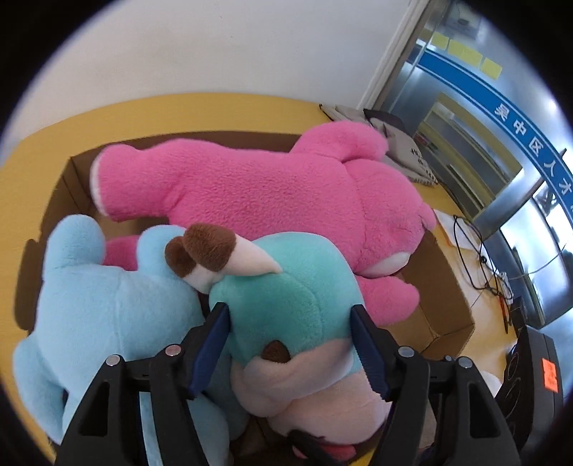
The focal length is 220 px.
depth to the large pink plush located at 287,186: 18.1 cm
farthest of the cardboard box located at 430,287 and the light blue plush located at 100,305: the cardboard box
farther item, the grey cloth bag located at 412,150 vs the yellow table located at 179,107: the grey cloth bag
the surface at 330,276 depth value: 11.2 cm
nearer item, the surface at 210,410 vs the surface at 361,136: the surface at 210,410
more distant: the surface at 428,141 or the surface at 165,77: the surface at 428,141
the surface at 188,353 z-depth: 7.4 cm
